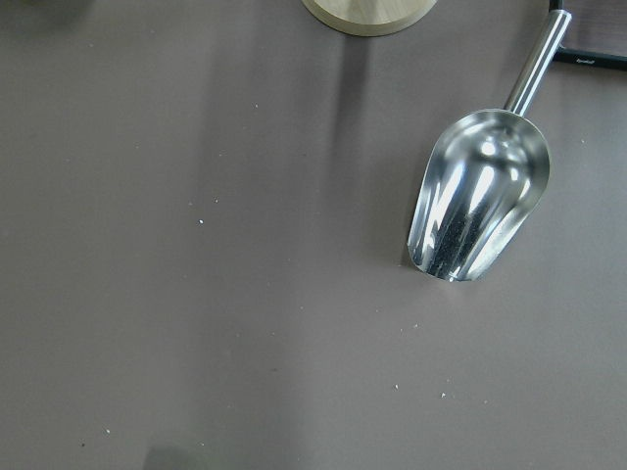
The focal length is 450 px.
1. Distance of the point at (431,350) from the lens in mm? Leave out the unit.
398
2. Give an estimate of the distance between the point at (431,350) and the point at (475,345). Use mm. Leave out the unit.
39
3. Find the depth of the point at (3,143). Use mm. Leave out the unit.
419
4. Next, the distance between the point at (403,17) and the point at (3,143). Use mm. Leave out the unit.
388
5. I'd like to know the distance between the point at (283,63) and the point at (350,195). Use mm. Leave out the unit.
140
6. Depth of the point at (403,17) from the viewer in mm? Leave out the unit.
416
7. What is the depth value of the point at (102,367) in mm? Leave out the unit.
399
